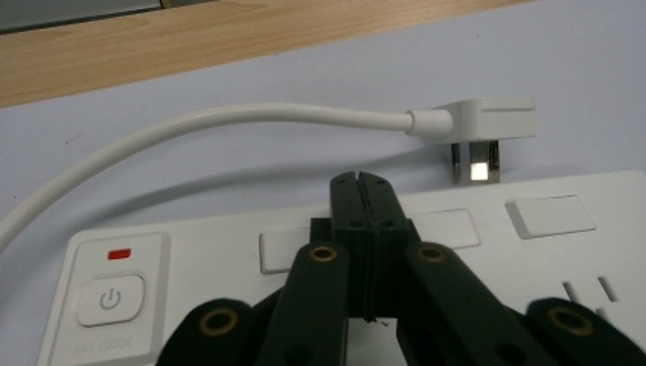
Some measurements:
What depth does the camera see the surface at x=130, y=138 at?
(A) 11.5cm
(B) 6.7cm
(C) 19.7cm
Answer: A
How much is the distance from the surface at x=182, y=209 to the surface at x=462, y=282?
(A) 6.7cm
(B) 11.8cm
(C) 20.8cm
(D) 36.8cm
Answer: B
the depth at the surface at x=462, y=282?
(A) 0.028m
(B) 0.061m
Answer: B
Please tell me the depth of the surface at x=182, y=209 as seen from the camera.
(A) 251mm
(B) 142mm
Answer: B
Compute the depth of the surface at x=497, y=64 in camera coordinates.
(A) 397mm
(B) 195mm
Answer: B
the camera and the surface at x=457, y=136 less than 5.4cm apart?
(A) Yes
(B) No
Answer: B
